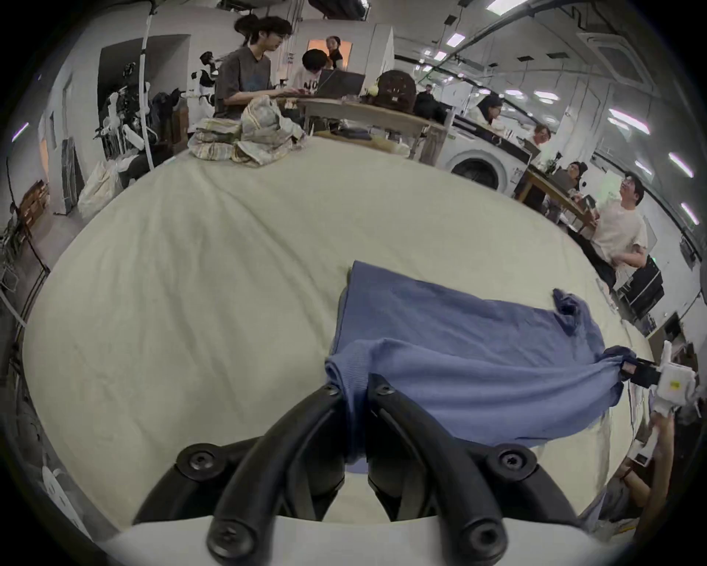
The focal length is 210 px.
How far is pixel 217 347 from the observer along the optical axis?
162mm

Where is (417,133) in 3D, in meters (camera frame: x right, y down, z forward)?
(0.398, -0.937, 1.059)

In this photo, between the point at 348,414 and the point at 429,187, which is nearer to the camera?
the point at 348,414

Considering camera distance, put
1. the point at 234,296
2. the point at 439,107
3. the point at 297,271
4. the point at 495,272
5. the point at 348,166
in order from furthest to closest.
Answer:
the point at 439,107 > the point at 348,166 > the point at 495,272 > the point at 297,271 > the point at 234,296

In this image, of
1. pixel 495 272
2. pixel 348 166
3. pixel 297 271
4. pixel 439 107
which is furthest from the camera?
pixel 439 107

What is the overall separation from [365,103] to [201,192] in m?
1.069

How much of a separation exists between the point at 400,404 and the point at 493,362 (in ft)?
0.634

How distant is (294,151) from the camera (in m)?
0.523

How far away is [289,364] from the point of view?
16.9cm

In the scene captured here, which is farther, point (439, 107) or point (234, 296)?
point (439, 107)

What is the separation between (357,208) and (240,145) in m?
0.362

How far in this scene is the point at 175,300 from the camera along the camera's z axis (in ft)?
0.580

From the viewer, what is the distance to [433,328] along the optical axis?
0.216 metres

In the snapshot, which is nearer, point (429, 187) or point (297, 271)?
point (297, 271)

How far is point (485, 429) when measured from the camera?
13.8 cm

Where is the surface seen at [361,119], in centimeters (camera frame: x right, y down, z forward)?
(4.4, -97.8, 100.7)

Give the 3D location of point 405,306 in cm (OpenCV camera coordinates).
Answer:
(5.7, 2.5, 22.5)

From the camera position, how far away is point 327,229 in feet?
0.971

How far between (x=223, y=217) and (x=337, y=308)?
9.07 inches

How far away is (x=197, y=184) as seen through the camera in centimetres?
32.7

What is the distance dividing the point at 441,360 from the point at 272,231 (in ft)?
0.851

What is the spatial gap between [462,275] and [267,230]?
29.3cm

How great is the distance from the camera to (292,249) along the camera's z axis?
0.839 feet
